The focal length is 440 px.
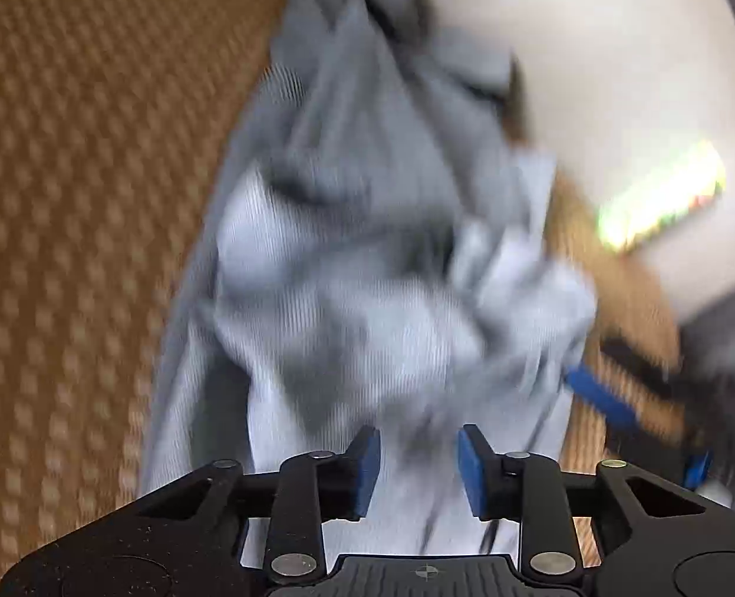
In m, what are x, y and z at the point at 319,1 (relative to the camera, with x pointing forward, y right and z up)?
(0.269, -0.041, 0.221)

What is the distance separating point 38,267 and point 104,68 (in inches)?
4.13

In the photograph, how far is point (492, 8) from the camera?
1.183 ft

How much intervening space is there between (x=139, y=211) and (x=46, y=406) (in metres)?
0.092

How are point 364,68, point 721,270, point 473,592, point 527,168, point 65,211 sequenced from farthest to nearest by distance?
1. point 721,270
2. point 527,168
3. point 364,68
4. point 65,211
5. point 473,592

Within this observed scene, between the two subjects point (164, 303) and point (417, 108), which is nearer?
point (164, 303)

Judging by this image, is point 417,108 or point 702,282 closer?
point 417,108

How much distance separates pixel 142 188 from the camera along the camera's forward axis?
17.6cm

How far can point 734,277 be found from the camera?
60.0cm

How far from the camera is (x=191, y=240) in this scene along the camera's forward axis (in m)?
0.188

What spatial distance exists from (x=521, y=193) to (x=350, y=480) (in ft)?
1.063

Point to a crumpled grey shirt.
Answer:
(359,284)

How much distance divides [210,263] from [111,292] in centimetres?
4.8

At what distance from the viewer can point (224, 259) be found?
0.194 meters

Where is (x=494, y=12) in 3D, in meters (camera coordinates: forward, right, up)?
(0.364, 0.120, 0.296)

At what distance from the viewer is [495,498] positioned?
88 millimetres

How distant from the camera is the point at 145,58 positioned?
0.603 feet

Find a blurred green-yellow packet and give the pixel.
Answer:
(665, 196)

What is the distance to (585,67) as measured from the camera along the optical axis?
39.8cm
